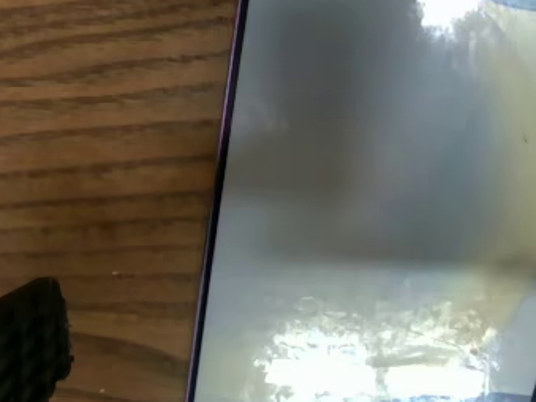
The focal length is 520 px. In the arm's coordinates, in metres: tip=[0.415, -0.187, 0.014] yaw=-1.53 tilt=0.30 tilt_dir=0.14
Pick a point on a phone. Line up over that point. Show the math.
Phone: pixel (424, 141)
Going straight down, the gripper lands at: (313, 276)
Offset right in the image ≈ 0.021 m
Offset up in the image ≈ 0.030 m
Image right, in the arm's axes = (cos(yaw), sin(yaw)) = (cos(-1.53), sin(-1.53)) = (0.041, -0.999)
Image up, in the arm's axes = (-sin(yaw), cos(yaw)) = (0.999, 0.041)
Move = offset right * image right + offset up * image up = 0.021 * (0.041, -0.999) + 0.030 * (0.999, 0.041) = (0.031, -0.020) m
New position = tip + move = (0.415, -0.187) + (0.031, -0.020) = (0.446, -0.207) m
Distance to move = sqrt(0.031^2 + (-0.020)^2) = 0.037 m
Lined up before moving (within 0.02 m)? 0.037 >= 0.02, so no
